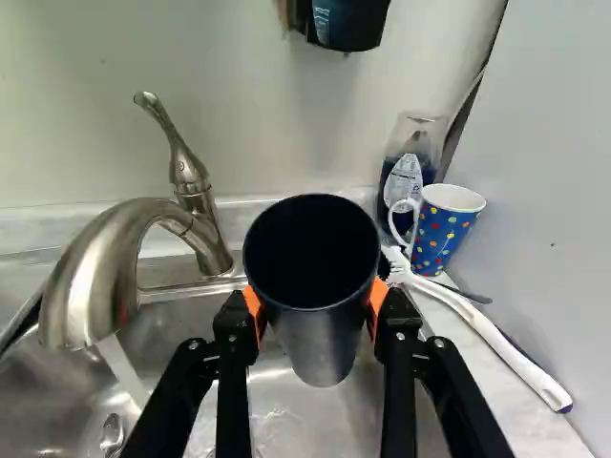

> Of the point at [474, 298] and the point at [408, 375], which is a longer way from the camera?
The point at [474, 298].
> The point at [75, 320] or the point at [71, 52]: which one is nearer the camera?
The point at [75, 320].
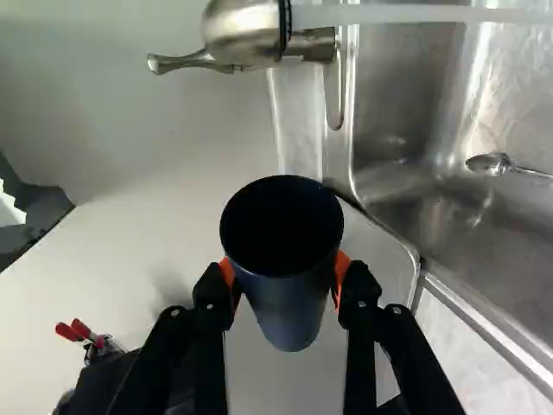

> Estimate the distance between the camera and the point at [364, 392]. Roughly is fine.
0.08 m.
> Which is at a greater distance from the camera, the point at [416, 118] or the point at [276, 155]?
The point at [276, 155].
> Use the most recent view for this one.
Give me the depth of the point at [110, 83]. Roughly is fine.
0.34 m.
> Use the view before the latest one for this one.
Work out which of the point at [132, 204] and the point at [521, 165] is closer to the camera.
The point at [132, 204].
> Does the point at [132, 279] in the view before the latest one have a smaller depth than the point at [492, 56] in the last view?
Yes.
